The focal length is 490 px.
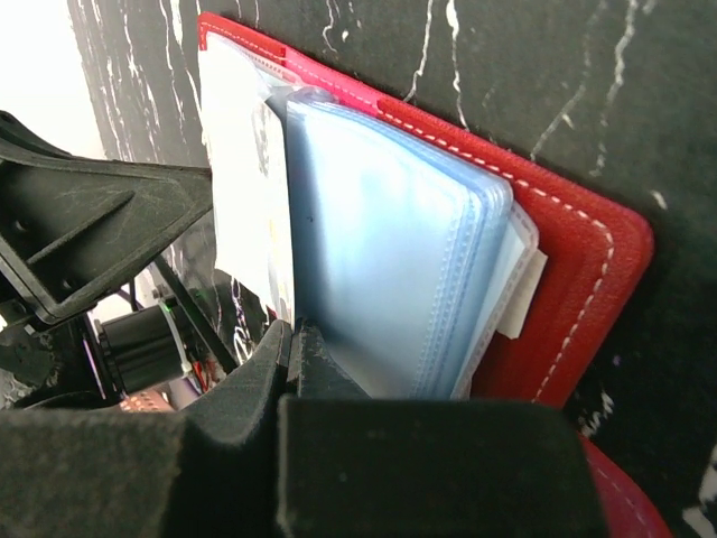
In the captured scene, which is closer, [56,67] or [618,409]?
[618,409]

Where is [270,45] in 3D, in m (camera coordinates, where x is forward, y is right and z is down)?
(0.133, -0.025, -0.062)

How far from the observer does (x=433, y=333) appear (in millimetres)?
97

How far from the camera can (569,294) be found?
0.079 m

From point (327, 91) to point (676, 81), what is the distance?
0.073 metres

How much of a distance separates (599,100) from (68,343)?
0.345 meters

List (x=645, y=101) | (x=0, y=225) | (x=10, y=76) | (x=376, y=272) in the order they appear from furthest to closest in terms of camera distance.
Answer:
1. (x=10, y=76)
2. (x=0, y=225)
3. (x=376, y=272)
4. (x=645, y=101)

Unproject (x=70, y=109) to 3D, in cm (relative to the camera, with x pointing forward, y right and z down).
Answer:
(53.2, -33.2, -18.4)

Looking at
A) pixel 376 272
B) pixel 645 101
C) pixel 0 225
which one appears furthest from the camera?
pixel 0 225

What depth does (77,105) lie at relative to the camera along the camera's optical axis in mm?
536

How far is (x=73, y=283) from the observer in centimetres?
17.8

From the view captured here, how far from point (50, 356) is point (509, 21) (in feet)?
1.094

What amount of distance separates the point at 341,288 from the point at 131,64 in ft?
0.825

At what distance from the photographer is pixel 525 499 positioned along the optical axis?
0.100 ft

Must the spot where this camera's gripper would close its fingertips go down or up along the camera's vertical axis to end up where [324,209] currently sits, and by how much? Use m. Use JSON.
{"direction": "up", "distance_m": 0.033}

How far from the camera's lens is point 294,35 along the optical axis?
126mm

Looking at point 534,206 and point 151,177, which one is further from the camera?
point 151,177

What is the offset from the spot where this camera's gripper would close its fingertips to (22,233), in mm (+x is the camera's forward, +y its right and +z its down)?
(25, -107, -33)

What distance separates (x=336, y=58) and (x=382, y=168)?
37 mm

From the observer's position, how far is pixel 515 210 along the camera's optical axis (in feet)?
0.266

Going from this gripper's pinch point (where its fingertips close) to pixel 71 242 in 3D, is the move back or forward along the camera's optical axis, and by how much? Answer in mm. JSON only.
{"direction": "forward", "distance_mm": 28}

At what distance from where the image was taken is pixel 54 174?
176mm

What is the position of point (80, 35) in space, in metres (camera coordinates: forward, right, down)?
(0.422, -0.254, -0.213)

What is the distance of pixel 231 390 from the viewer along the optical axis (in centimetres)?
8.7

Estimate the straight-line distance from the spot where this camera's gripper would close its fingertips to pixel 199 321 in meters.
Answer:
0.223
